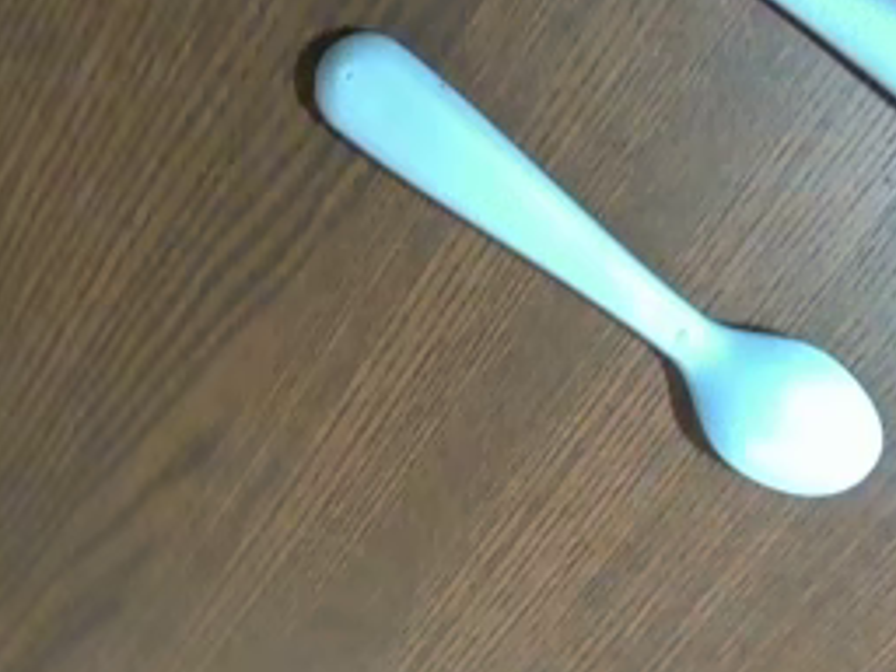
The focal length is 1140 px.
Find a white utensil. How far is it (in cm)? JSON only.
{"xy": [785, 411], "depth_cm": 25.9}
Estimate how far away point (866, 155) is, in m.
0.247
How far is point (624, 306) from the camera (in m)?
0.256
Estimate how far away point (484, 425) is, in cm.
27.0
